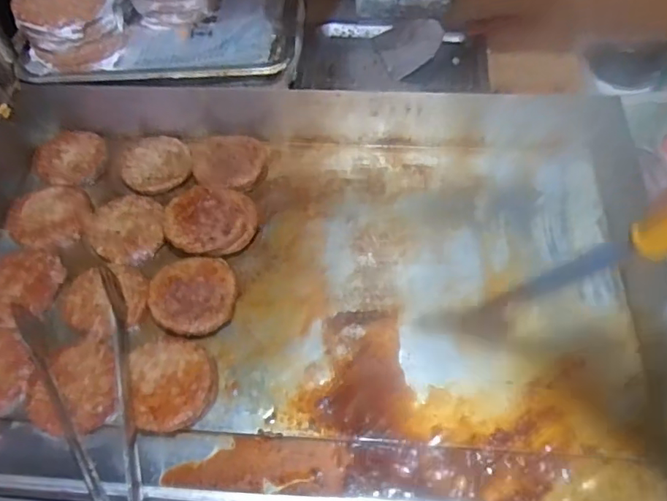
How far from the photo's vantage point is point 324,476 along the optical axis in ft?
1.573

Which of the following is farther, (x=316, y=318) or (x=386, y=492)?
(x=316, y=318)

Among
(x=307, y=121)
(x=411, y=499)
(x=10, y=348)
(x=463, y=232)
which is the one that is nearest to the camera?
(x=411, y=499)

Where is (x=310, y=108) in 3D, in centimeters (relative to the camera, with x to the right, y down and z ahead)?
(-3.1, -17.5, 70.9)

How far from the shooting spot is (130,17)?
0.755m

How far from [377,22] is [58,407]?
66.3cm

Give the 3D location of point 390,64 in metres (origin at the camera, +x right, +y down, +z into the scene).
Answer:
(0.077, -0.253, 0.793)

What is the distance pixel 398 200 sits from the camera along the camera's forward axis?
674 mm

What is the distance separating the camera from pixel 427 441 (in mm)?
498

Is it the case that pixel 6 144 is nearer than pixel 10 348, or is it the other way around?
pixel 10 348

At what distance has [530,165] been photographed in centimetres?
71.3

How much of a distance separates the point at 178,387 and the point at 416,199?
362 millimetres

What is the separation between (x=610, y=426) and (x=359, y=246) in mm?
317

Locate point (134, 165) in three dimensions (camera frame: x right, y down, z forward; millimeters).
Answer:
(-258, -105, 699)

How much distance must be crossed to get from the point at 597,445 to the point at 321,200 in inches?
15.90

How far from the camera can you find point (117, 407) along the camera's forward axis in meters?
0.510

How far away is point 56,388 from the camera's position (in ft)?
1.661

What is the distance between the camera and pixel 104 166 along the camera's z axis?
709mm

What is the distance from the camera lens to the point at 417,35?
0.804 m

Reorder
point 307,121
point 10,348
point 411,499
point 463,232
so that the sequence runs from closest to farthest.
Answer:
point 411,499
point 10,348
point 463,232
point 307,121

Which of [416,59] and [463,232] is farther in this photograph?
[416,59]

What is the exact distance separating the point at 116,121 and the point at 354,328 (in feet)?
1.419

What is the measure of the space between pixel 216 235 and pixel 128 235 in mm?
115
